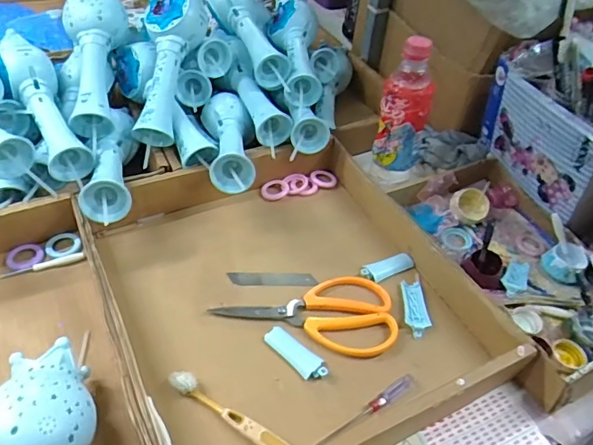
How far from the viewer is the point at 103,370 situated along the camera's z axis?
0.458m

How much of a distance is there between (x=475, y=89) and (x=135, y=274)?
1.629 feet

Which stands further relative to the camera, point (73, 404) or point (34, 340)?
point (34, 340)

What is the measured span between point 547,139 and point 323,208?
0.277 metres

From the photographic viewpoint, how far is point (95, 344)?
473 millimetres

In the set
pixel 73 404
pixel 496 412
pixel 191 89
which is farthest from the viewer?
pixel 191 89

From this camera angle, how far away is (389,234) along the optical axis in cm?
61.9

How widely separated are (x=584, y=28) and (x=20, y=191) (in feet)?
2.273

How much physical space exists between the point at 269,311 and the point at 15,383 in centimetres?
23.4

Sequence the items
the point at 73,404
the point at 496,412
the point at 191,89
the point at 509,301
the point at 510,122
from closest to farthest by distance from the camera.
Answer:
the point at 73,404 < the point at 496,412 < the point at 509,301 < the point at 510,122 < the point at 191,89

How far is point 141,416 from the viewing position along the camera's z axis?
0.381 m

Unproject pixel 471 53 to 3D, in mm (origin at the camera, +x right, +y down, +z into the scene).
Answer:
(230, -221, 641)

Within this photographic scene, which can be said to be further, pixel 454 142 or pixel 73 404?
pixel 454 142

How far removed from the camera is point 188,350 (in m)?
0.471

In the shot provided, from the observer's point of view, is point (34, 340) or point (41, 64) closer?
point (34, 340)

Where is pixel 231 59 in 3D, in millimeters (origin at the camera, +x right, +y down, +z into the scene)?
(-89, -226, 678)

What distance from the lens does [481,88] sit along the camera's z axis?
65.5 cm

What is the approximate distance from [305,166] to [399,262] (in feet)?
0.633

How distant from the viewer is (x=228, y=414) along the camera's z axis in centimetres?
43.0

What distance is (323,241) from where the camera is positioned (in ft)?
1.959

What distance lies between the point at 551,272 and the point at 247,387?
0.384 meters

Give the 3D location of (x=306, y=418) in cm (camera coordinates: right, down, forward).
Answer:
(0.9, 17.7, 44.2)

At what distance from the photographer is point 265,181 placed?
665mm
